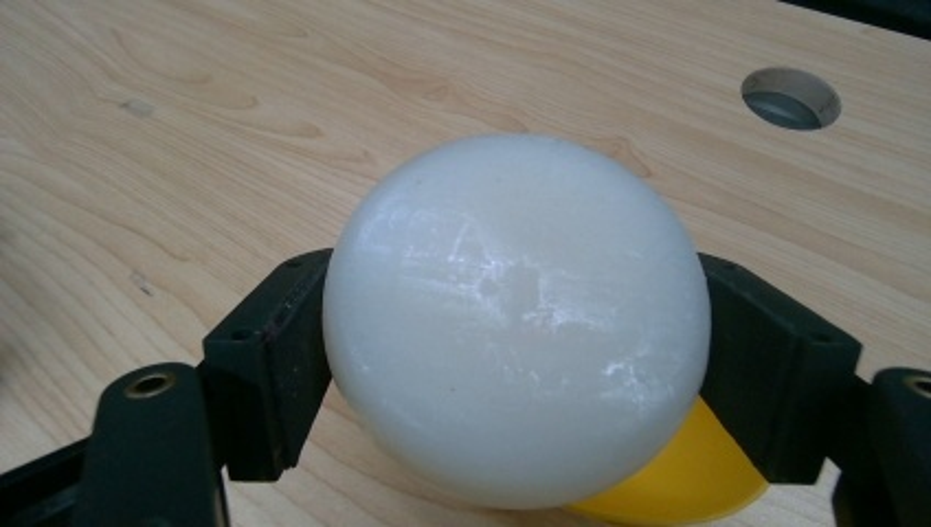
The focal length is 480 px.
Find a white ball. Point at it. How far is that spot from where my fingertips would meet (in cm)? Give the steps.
Where the fingertips would meet: pixel (502, 291), depth ≈ 11.2 cm
White ball: pixel (519, 315), depth ≈ 7.1 cm
Forward = object depth − fingertip depth = 7.1 − 11.2 = -4.1 cm
Right of the fingertips ≈ -0.1 cm
Down from the fingertips ≈ 0.1 cm
Total distance = √(forward² + right² + down²) = √((-4.1)² + (-0.1)² + 0.1²) = 4.1 cm
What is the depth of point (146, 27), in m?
0.320
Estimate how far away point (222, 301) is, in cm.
21.1
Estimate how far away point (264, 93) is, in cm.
28.1
